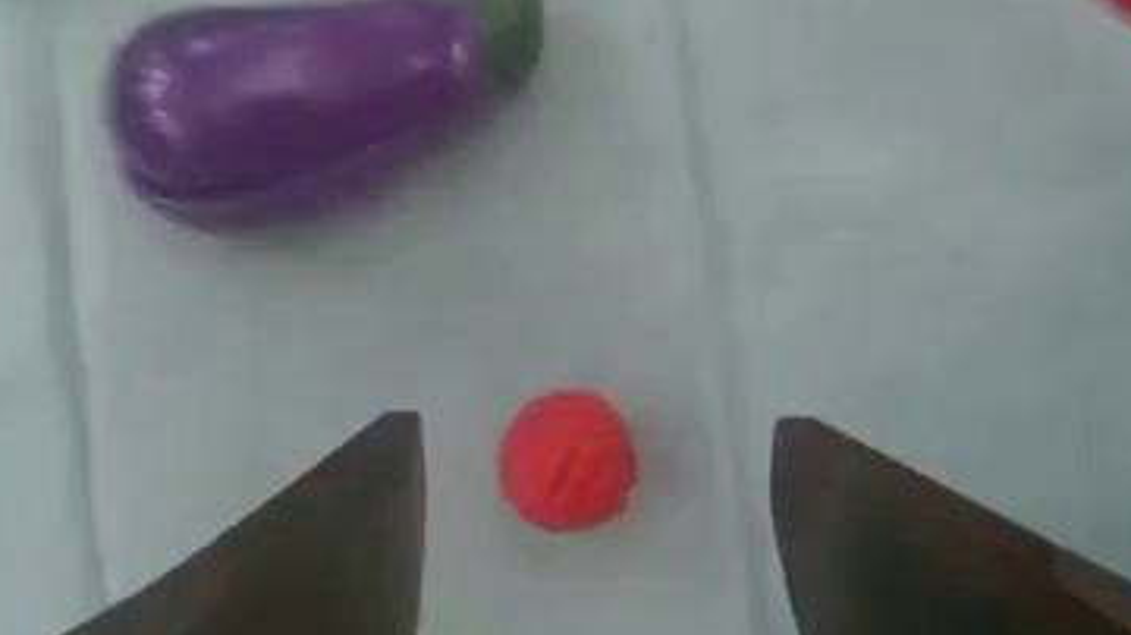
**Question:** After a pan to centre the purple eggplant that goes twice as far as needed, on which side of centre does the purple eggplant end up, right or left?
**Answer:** right

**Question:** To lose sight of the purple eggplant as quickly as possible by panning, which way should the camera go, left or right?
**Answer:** right

